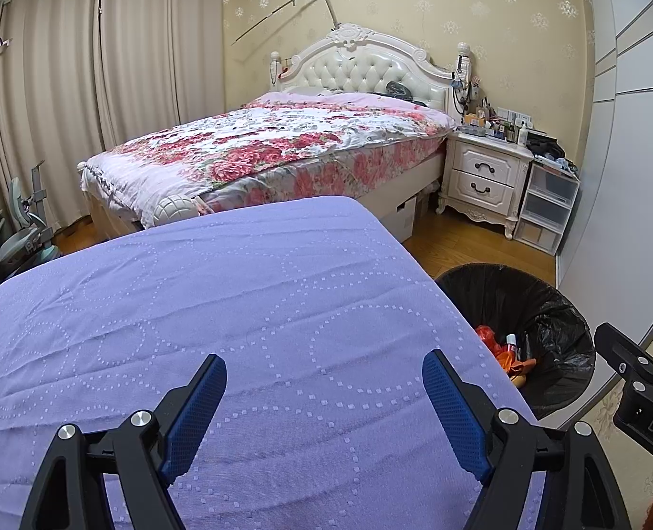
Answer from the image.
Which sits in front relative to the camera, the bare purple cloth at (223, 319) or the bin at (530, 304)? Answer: bare purple cloth
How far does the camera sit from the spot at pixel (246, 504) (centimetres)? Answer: 12.1
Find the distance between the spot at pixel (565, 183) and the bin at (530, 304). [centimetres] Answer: 142.7
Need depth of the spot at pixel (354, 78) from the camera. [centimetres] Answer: 200.3
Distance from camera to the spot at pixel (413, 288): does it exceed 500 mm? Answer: No
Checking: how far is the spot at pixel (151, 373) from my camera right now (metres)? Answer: 0.195
